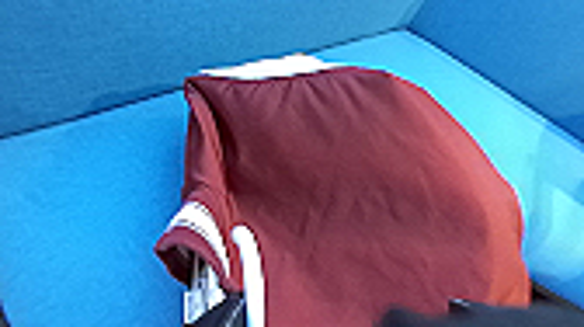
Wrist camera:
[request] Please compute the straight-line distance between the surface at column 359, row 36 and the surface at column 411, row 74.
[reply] 14.3 centimetres
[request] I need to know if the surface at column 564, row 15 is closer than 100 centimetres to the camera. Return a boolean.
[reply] true
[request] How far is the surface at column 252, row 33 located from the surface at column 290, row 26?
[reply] 7.9 centimetres
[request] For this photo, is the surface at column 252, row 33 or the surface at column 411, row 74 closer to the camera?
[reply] the surface at column 252, row 33
